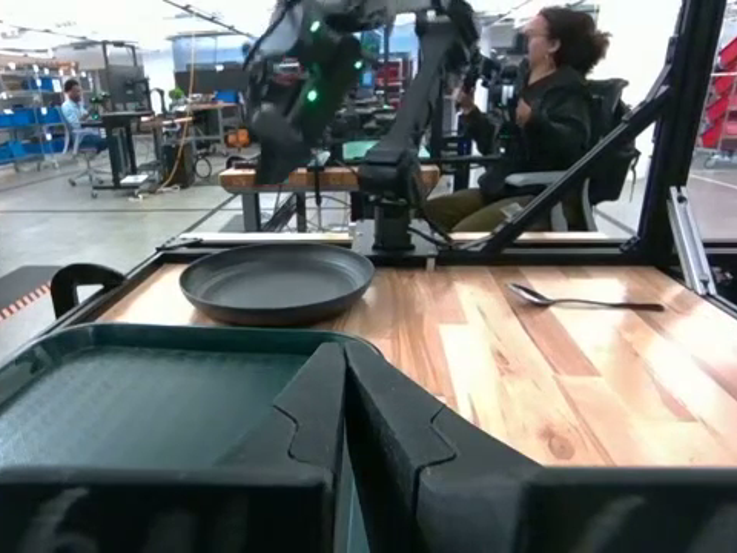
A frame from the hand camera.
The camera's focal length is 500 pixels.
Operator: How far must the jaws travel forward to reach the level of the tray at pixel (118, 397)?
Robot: The tray at pixel (118, 397) is 27.4 centimetres ahead.
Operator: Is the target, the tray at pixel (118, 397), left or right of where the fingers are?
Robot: The tray at pixel (118, 397)? left.
